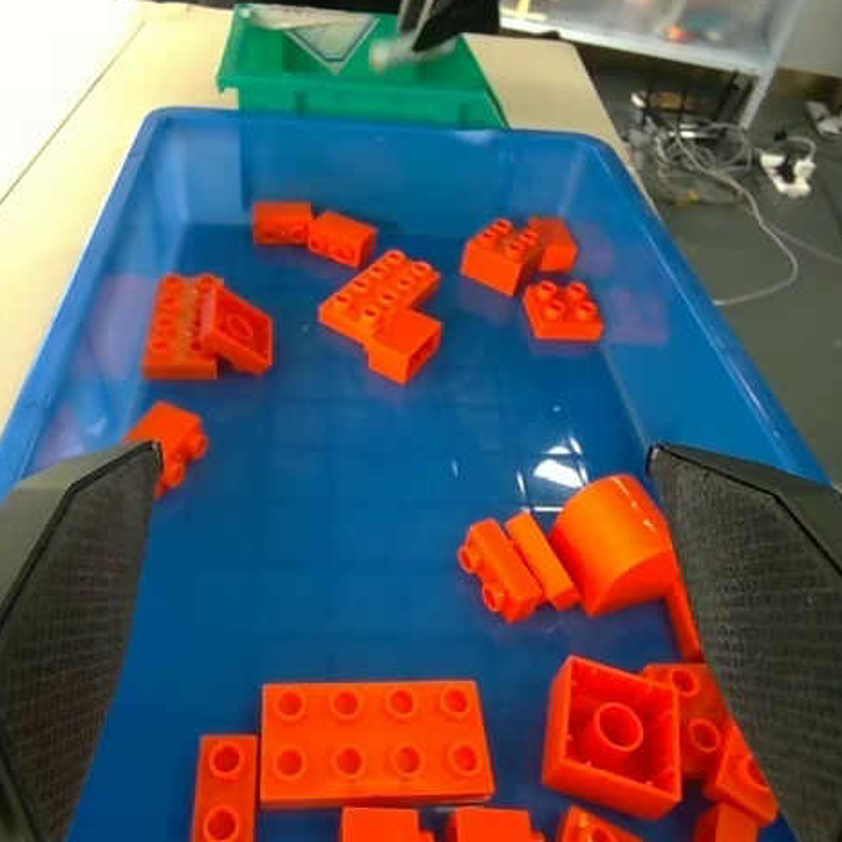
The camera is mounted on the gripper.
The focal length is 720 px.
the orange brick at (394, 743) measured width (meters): 0.029
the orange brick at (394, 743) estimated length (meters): 0.058
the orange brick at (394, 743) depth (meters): 0.181
